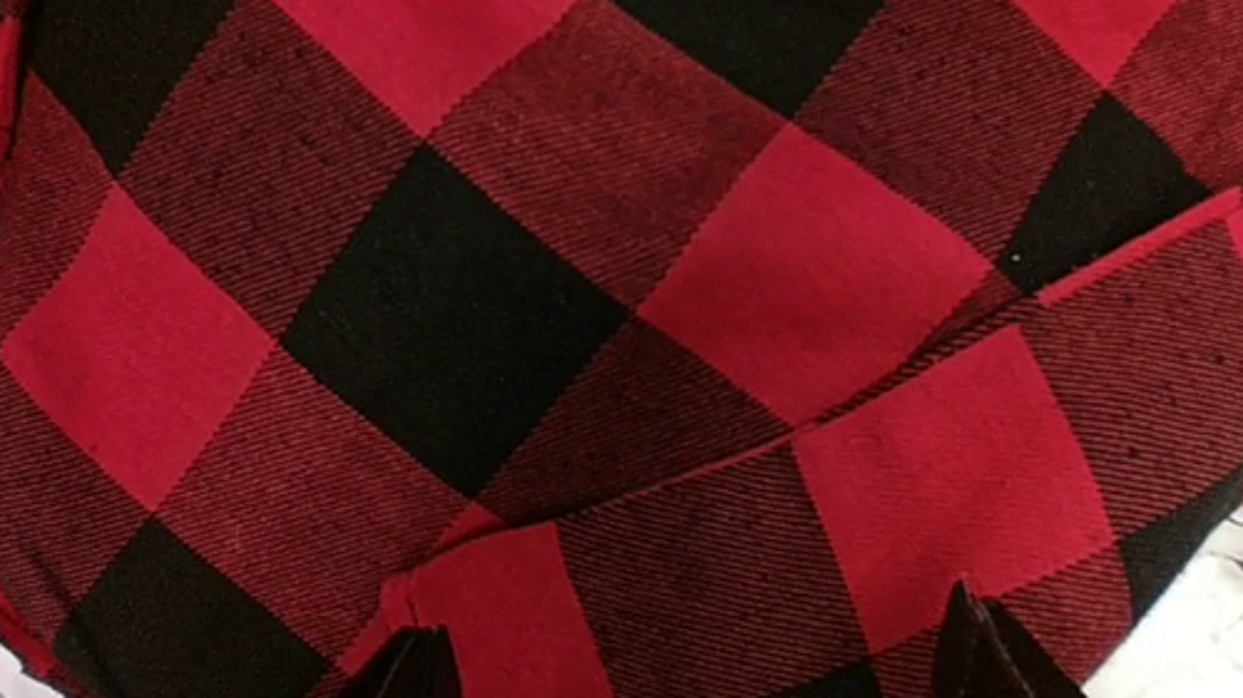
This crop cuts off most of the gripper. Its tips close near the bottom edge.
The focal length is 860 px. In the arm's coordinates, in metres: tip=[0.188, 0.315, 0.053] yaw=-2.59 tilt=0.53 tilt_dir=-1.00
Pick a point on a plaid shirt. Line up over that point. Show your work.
Plaid shirt: pixel (625, 167)
Where the gripper would land: (678, 596)
Offset right in the image ≈ -0.007 m
Offset up in the image ≈ 0.064 m
Image right, in the arm's axes = (cos(yaw), sin(yaw)) = (cos(-2.59), sin(-2.59)) = (-0.852, -0.524)
Image up, in the arm's axes = (-sin(yaw), cos(yaw)) = (0.524, -0.852)
Move = offset right × image right + offset up × image up = -0.007 × (-0.852, -0.524) + 0.064 × (0.524, -0.852) = (0.040, -0.051) m
Goal = tip + move = (0.188, 0.315) + (0.040, -0.051) = (0.228, 0.264) m
Distance to move = √(0.040² + (-0.051)²) = 0.065 m
Lined up already (within 0.02 m)? 0.065 ≥ 0.02, so no
